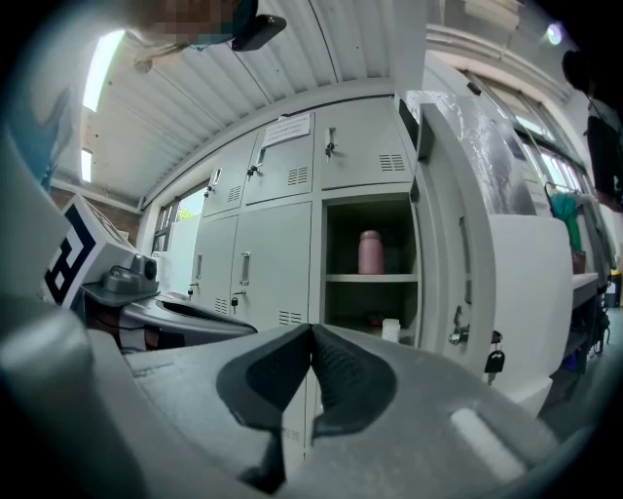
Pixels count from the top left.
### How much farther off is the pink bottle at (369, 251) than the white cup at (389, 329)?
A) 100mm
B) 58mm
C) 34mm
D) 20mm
A

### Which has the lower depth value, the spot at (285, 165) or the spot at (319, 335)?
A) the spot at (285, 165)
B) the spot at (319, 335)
B

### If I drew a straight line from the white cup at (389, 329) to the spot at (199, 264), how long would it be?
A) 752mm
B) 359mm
A

